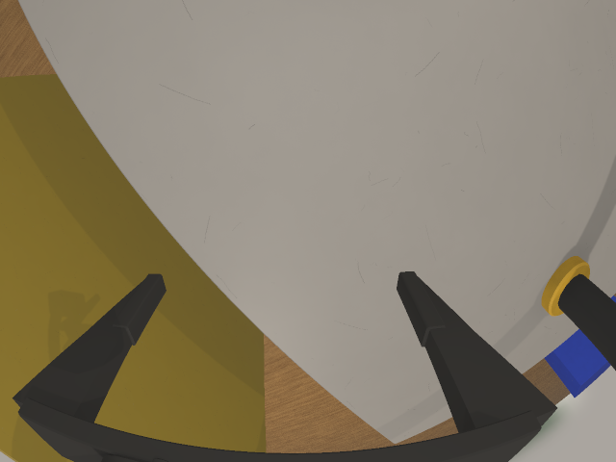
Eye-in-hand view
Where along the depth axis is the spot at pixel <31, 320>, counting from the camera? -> 274 mm
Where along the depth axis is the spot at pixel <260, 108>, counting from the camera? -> 186 mm
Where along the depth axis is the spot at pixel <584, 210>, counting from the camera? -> 261 mm
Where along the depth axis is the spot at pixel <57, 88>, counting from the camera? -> 501 mm
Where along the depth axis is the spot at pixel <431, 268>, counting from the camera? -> 262 mm
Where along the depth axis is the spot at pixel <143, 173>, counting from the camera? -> 195 mm
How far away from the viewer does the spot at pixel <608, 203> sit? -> 264 mm
